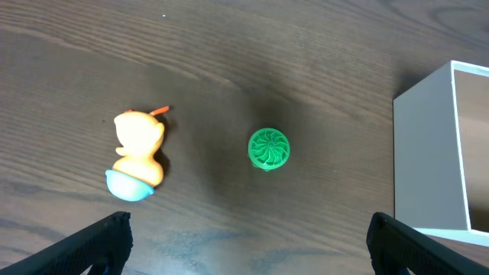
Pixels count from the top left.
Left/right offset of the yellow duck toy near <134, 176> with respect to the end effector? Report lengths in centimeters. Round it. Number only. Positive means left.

12

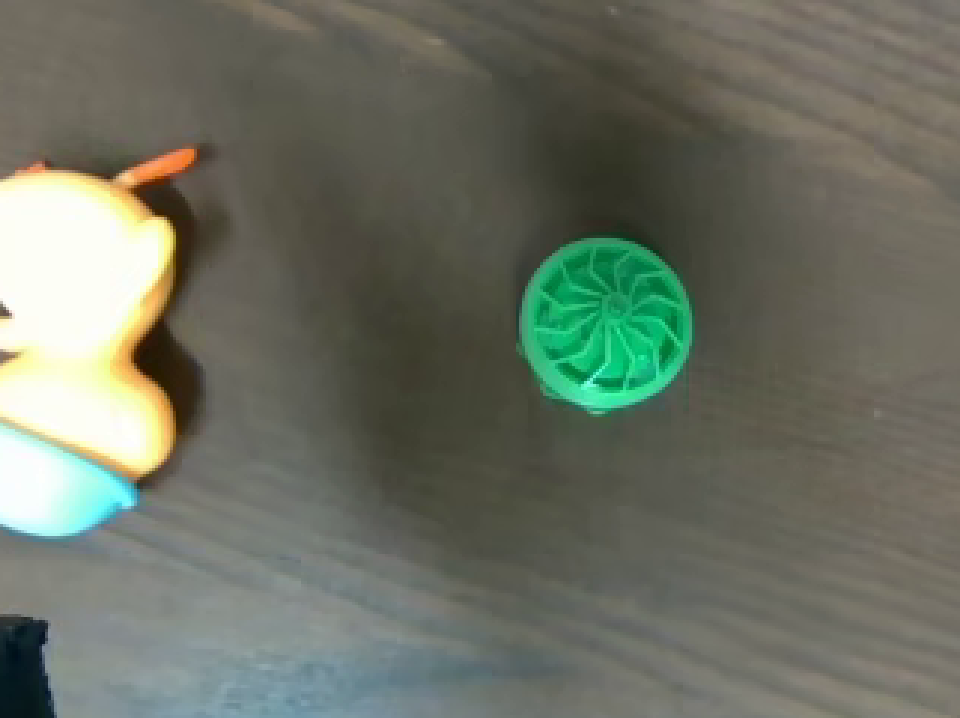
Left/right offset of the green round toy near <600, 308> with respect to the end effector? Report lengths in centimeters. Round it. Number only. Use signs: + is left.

-3

